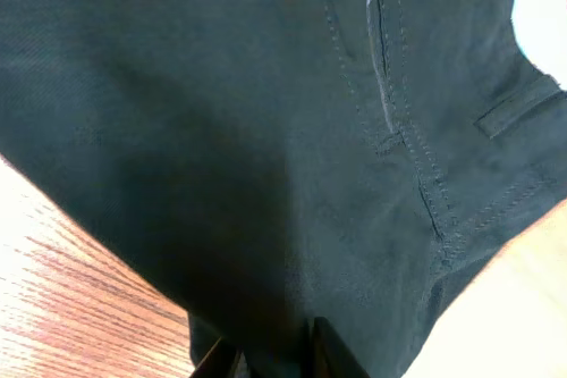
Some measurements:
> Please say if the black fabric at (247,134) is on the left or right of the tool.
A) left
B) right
A)
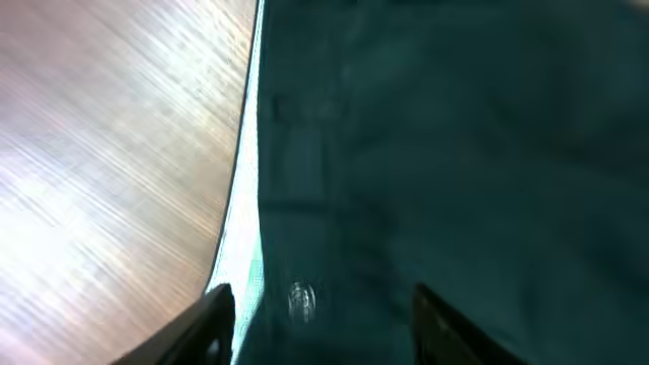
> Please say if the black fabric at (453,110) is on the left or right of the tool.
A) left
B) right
B)
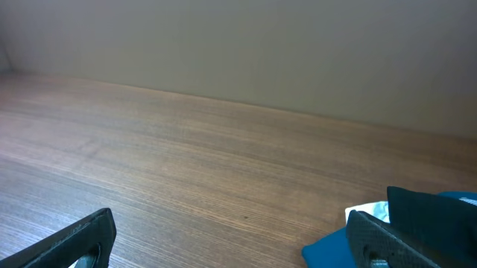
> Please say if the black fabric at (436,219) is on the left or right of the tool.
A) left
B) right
B)
